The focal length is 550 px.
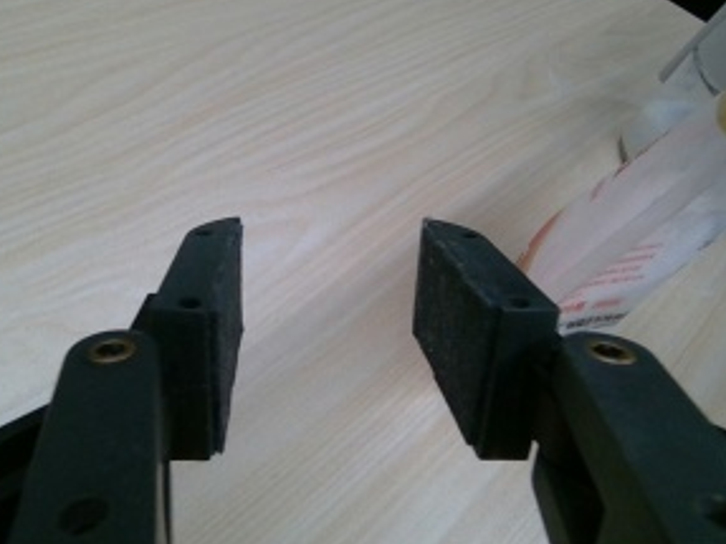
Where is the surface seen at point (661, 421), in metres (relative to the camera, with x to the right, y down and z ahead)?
(0.033, 0.017, 0.066)

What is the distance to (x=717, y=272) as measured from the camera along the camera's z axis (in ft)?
1.082

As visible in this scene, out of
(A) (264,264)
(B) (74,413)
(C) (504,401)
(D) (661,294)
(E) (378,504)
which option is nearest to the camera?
(B) (74,413)

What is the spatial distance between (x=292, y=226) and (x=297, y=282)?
0.102 ft

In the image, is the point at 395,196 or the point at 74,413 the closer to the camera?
the point at 74,413

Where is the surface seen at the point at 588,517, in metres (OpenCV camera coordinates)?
(0.027, 0.030, 0.071)

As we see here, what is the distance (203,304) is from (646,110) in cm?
35.7

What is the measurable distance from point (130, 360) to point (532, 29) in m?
0.456

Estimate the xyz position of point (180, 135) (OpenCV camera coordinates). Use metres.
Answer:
(-0.091, -0.068, 0.263)

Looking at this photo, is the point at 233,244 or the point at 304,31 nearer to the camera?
the point at 233,244

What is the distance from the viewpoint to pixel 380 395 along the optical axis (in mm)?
217

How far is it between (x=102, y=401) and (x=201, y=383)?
0.063 ft

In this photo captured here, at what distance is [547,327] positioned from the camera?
0.083m

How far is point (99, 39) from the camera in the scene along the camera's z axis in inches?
11.28

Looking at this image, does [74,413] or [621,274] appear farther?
[621,274]

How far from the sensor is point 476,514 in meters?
0.203

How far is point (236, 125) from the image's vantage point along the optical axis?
0.280 m

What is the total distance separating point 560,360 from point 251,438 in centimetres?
13.8

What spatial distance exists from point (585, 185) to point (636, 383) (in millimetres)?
294

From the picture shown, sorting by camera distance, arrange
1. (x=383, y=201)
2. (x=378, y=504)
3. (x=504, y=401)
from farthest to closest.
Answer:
(x=383, y=201) > (x=378, y=504) > (x=504, y=401)

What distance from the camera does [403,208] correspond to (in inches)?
11.10

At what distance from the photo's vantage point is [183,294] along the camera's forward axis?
0.265 ft

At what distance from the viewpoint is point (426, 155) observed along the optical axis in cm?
31.3
